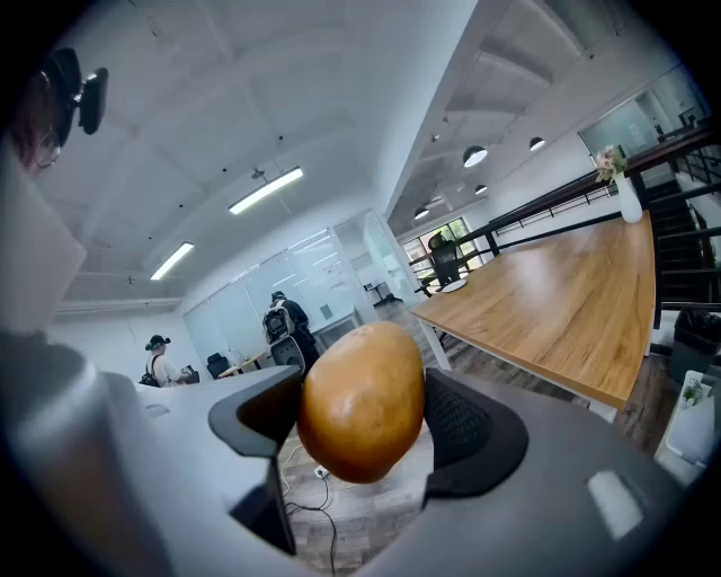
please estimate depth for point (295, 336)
1.79 metres

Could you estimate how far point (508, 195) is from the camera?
4.48 metres

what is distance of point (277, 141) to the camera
2.03 metres

